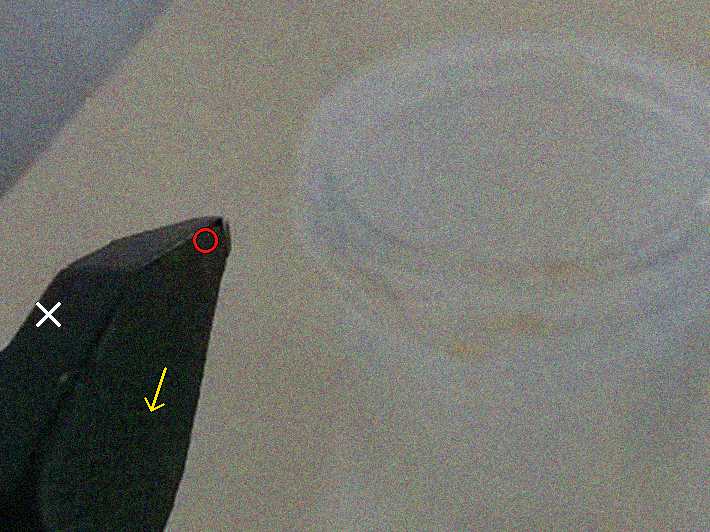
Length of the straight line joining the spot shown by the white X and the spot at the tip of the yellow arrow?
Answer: 1.3 centimeters
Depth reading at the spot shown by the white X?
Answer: 7.3 centimeters
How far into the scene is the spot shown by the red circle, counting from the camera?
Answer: 9.9 centimeters
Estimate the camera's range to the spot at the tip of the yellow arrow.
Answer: 7.9 centimeters
